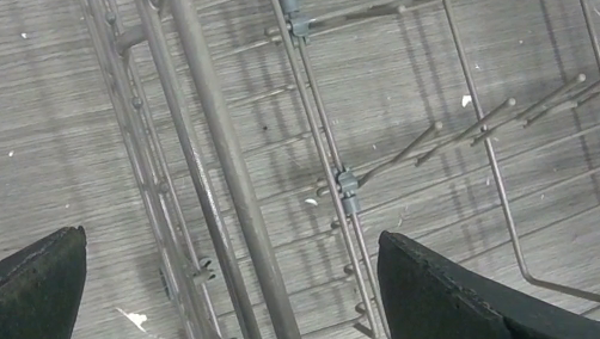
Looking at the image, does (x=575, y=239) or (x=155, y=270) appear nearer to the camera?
(x=155, y=270)

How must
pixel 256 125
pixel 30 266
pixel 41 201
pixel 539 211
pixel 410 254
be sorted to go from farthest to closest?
pixel 539 211
pixel 256 125
pixel 41 201
pixel 410 254
pixel 30 266

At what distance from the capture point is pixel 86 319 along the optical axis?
301 mm

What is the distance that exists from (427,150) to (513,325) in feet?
1.020

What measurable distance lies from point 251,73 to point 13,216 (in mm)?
175

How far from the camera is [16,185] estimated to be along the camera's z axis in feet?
0.956

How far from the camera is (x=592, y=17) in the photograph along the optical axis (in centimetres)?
44.0

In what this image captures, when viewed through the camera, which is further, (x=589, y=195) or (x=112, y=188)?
(x=589, y=195)

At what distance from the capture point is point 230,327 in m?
0.330

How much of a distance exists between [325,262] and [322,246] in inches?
0.43

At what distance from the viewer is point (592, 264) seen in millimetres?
428

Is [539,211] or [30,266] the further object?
[539,211]

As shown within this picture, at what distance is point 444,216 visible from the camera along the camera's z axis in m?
0.387

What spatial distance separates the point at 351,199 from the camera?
0.362 meters

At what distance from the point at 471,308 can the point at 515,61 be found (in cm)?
36.3

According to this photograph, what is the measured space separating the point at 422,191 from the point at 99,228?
22.4cm

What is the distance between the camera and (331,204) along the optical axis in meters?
0.359

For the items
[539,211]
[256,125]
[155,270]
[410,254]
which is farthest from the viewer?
[539,211]

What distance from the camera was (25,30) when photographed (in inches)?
11.71

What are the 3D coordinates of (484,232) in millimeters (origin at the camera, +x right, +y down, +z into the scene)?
(134, 47, 398)

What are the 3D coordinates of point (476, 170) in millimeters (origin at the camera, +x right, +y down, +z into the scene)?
(128, 1, 397)

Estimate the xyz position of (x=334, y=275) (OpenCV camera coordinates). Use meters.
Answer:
(0.022, 0.072, 0.357)
